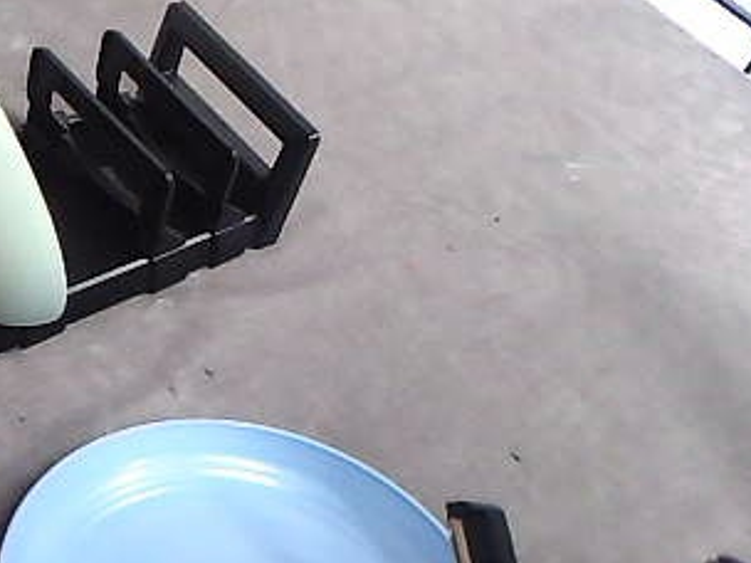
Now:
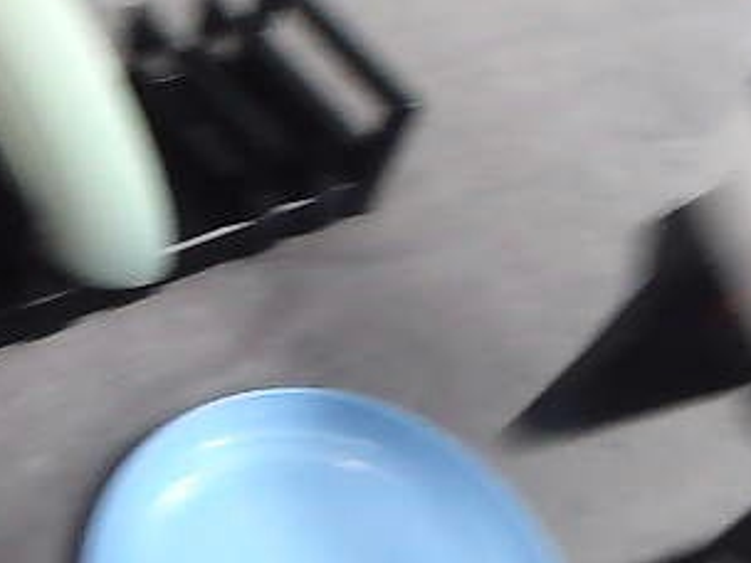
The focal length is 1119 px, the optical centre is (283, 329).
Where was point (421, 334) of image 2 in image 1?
[327, 361]
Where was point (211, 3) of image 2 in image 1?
[111, 48]
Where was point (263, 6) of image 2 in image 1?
[160, 49]
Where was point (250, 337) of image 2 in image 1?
[154, 370]
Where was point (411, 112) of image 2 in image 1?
[313, 145]
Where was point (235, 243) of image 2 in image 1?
[140, 278]
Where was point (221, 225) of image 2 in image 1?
[126, 262]
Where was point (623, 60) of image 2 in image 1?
[522, 89]
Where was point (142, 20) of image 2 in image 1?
[42, 67]
